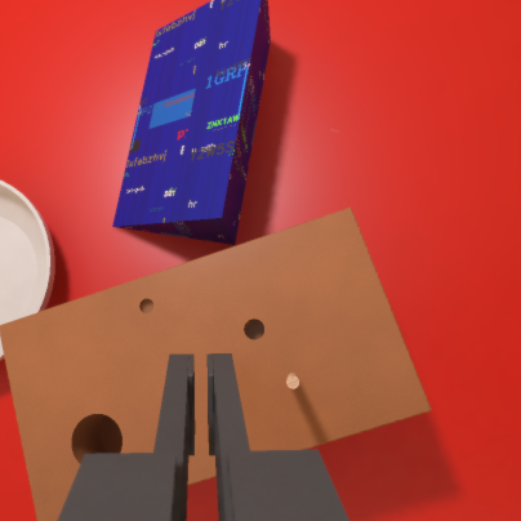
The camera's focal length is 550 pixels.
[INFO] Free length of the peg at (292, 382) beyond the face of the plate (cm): 3.9
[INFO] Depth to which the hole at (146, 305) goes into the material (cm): 0.4
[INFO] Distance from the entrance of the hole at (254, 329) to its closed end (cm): 1.1
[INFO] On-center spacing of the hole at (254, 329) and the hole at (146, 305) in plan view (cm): 4.7
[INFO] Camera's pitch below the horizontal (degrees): 79
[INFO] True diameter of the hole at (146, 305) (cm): 0.6
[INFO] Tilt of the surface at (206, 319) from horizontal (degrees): 0
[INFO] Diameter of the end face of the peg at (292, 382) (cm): 0.4
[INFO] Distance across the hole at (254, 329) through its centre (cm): 0.9
